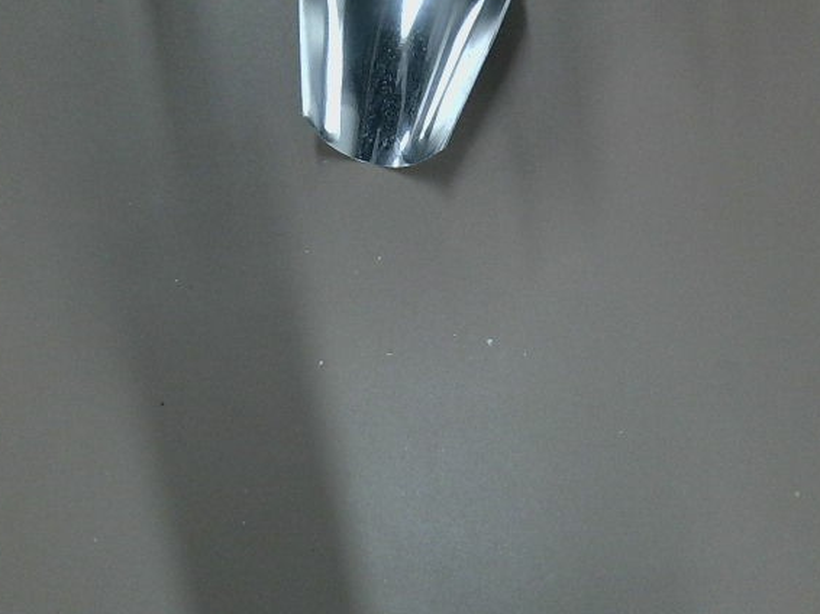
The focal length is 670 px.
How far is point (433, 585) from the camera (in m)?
0.347
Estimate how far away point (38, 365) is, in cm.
33.6
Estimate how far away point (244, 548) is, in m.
0.345
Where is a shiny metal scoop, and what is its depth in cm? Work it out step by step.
Position in the image: (406, 54)
Endpoints: (300, 61), (484, 61)
Span in pixels = 484 - 300 = 184 px
Actual span ≈ 8.3 cm
Distance from the camera = focal length * actual span / span in pixels = 670 * 8.3 / 184 = 30.2 cm
